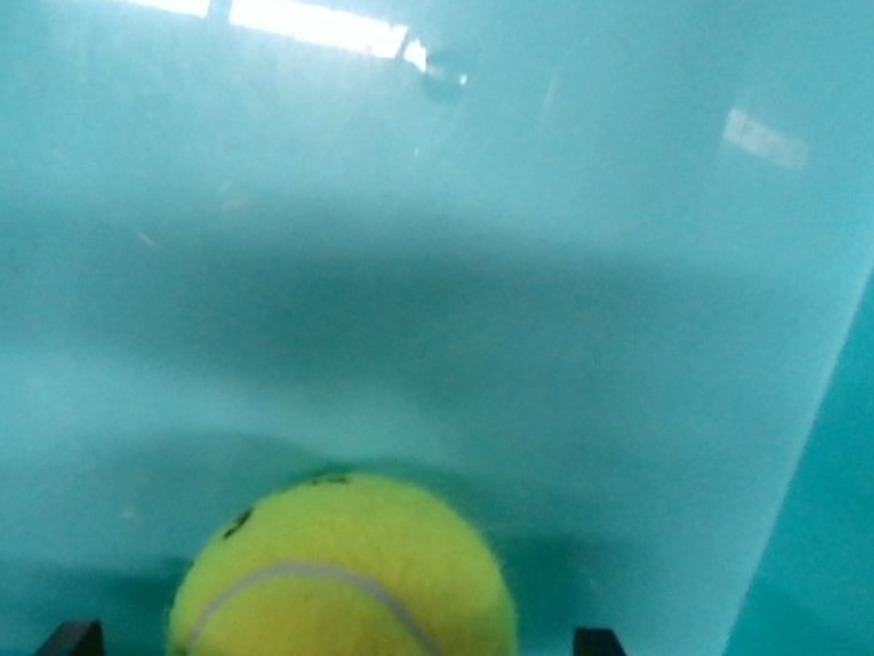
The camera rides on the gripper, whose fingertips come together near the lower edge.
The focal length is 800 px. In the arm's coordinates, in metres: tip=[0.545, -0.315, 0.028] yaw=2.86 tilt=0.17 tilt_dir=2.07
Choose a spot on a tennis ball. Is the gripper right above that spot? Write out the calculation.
Tennis ball: at (344, 652)
Where the gripper would land: (345, 646)
Offset right in the picture ~ -0.001 m
Offset up in the picture ~ 0.009 m
Picture right, in the arm's axes = (cos(yaw), sin(yaw)) = (cos(2.86), sin(2.86)) = (-0.961, 0.278)
Picture up, in the arm's axes = (-sin(yaw), cos(yaw)) = (-0.278, -0.961)
Move = offset right * picture right + offset up * picture up = -0.001 * (-0.961, 0.278) + 0.009 * (-0.278, -0.961) = (-0.002, -0.009) m
Target = tip + move = (0.545, -0.315) + (-0.002, -0.009) = (0.543, -0.324) m
Length of the move = sqrt((-0.002)**2 + (-0.009)**2) = 0.009 m
Lined up (within 0.02 m)? 0.009 < 0.02, so yes
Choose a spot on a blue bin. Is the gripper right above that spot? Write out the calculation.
Blue bin: at (352, 171)
Where the gripper would land: (345, 646)
Offset right in the picture ~ 0.007 m
Offset up in the picture ~ 0.095 m
Picture right, in the arm's axes = (cos(yaw), sin(yaw)) = (cos(2.86), sin(2.86)) = (-0.961, 0.278)
Picture up, in the arm's axes = (-sin(yaw), cos(yaw)) = (-0.278, -0.961)
Move = offset right * picture right + offset up * picture up = 0.007 * (-0.961, 0.278) + 0.095 * (-0.278, -0.961) = (-0.033, -0.089) m
Target = tip + move = (0.545, -0.315) + (-0.033, -0.089) = (0.512, -0.404) m
Length of the move = sqrt((-0.033)**2 + (-0.089)**2) = 0.095 m
Lined up (within 0.02 m)? 0.095 >= 0.02, so no
